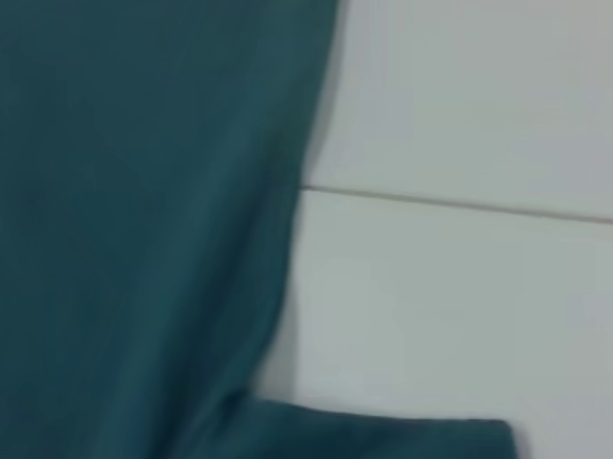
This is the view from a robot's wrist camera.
If you measured from the camera, would pixel (82, 42) or pixel (532, 431) be closer?
Answer: Pixel (532, 431).
Checking: how far is pixel (227, 72) from my camera right now? A rough figure will do.
Answer: About 36 centimeters.
From where the camera sits, does pixel (96, 23) lie nearer than pixel (367, 362)?
Answer: No.
I want to know how far pixel (286, 440) is from the camera. A rough figure will do.
Answer: About 26 centimeters.
Work out how far pixel (227, 72) is from pixel (82, 42). A rough figure will do.
Answer: About 5 centimeters.
How far does pixel (273, 362) lie from the point of view of this shot? A rough figure will do.
Answer: About 28 centimeters.
Using depth, how far is pixel (367, 362) from pixel (532, 431)? A rough figure will do.
Answer: About 5 centimeters.
